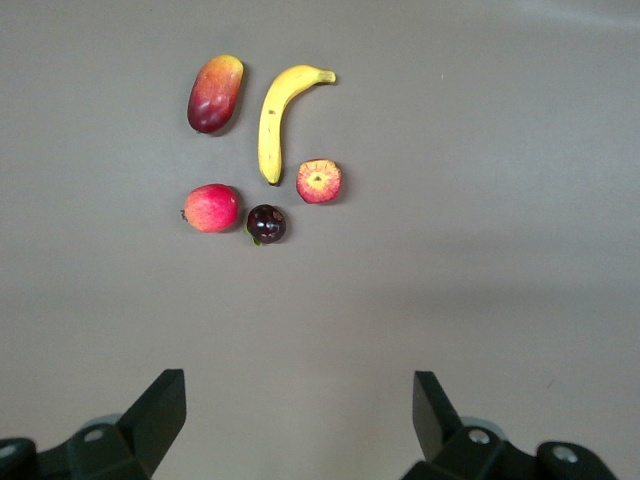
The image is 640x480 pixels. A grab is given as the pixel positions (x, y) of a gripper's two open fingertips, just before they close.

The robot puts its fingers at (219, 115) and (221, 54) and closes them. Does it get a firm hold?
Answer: No

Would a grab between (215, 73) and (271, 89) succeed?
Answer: No

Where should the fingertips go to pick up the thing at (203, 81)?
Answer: [[191, 81], [246, 93]]

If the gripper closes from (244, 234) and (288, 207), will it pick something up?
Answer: Yes

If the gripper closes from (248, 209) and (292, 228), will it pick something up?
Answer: Yes

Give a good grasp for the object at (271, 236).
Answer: [[259, 199], [275, 248]]

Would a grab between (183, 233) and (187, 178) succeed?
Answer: No

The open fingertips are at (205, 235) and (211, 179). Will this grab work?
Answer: Yes

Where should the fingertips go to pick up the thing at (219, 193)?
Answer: [[210, 178], [216, 237]]

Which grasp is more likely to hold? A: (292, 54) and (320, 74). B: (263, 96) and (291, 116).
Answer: B

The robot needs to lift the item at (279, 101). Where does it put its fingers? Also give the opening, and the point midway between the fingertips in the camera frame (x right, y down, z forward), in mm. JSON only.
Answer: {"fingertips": [[259, 106], [291, 124]], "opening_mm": 56, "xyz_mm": [-74, -200, 600]}

